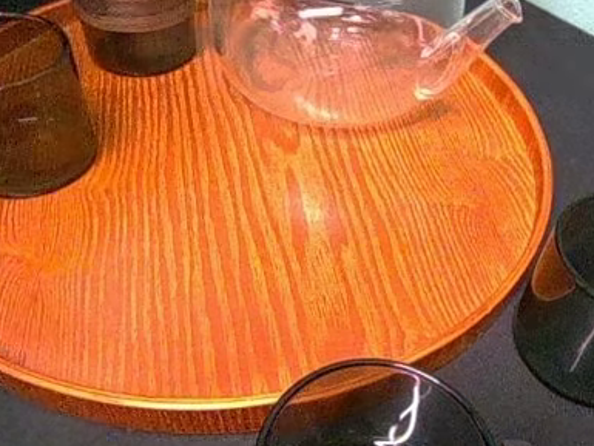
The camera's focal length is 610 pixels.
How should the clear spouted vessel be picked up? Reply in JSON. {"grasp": "around the main body", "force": "gentle", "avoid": "the thin spout", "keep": "upright"}
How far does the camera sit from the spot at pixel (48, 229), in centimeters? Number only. 29.0
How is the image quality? Grainy and slightly soft, with bright glare spots.
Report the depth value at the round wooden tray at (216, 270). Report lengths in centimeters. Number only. 27.2
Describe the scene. A round, orange-toned wooden tray with a raised rim sits on a dark surface. A clear glass vessel with a spout and two dark tinted glasses are on the tray. Two more dark glasses are near the bottom and right edges of the photo, partly cut off.
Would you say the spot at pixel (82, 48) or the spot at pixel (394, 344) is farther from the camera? spot at pixel (82, 48)
